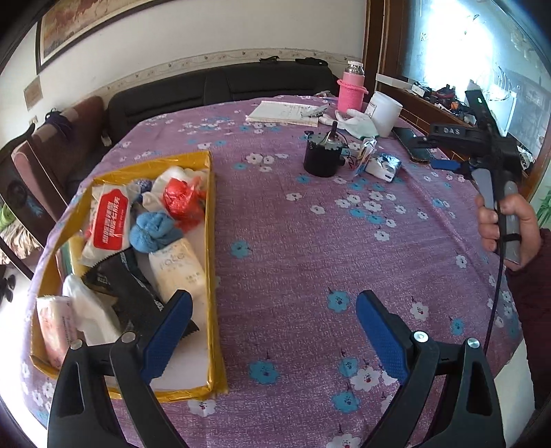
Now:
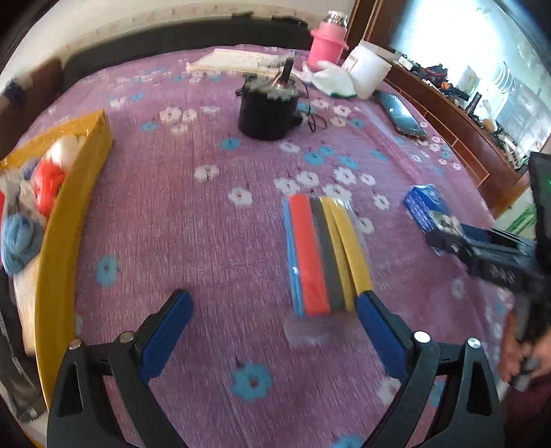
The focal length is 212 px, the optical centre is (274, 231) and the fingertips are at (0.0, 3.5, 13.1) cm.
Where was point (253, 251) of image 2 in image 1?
[330, 237]
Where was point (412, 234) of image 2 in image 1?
[422, 227]
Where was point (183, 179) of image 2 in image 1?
[280, 200]
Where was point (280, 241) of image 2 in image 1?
[344, 232]
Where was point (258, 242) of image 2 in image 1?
[332, 232]
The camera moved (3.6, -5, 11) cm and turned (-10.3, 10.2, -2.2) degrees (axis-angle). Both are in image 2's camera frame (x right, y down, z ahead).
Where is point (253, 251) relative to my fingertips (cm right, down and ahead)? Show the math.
Match in image 1: (330, 237)
Lens distortion: small
Corrected for the turn = (330, 237) rotated by (10.3, -10.2, 2.2) degrees = (292, 200)
Shift in y = 200 - 251 = -51 px
Pixels from centre = 200 - 231 = -31 px
Depth = (focal length × move down - pixels from centre × move ahead) / shift = (212 × (-5) - (-31) × 11) / (-51) = (-1060 - (-341)) / (-51) = -719 / (-51) = 14.1 cm
Right of the camera = (x - centre x) × depth / focal length = (253 - 274) × 14.1 / 212 = -1.4 cm
Down from the camera = (y - centre y) × depth / focal length = (251 - 231) × 14.1 / 212 = 1.3 cm
From the fingertips = (right, down, depth) - fingertips = (-1.4, 1.3, 14.1) - (0.0, 3.5, 13.1) = (-1.4, -2.2, 1.0) cm
Between the fingers? no
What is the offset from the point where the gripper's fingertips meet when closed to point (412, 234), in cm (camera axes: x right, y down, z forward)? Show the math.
Match in image 1: (422, 227)
Lens distortion: large, but it mostly cancels out here
Corrected for the turn = (422, 227) rotated by (10.3, -10.2, 2.2) degrees = (374, 195)
Shift in y = 195 - 234 = -39 px
Pixels from centre = 195 - 231 = -36 px
Depth = (focal length × move down - pixels from centre × move ahead) / shift = (212 × (-5) - (-36) × 11) / (-39) = (-1060 - (-396)) / (-39) = -664 / (-39) = 17.0 cm
Right of the camera ≈ 13.0 cm
Down from the camera ≈ 0.3 cm
From the fingertips = (right, down, depth) - fingertips = (13.0, 0.3, 17.0) - (0.0, 3.5, 13.1) = (13.0, -3.2, 3.9) cm
Between the fingers? no
